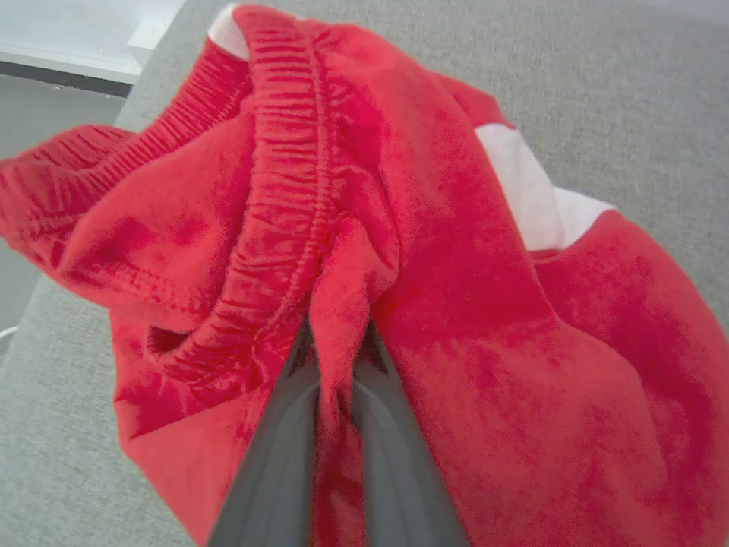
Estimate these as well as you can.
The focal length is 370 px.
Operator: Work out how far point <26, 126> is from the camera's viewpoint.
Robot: 68.1 centimeters
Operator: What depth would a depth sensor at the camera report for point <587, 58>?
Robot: 22.1 centimeters
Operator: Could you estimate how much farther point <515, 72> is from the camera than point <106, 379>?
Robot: 5.4 centimeters
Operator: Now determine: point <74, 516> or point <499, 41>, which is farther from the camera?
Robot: point <499, 41>
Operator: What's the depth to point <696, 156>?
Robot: 19.2 centimeters
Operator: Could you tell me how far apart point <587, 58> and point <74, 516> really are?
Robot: 35.6 centimeters
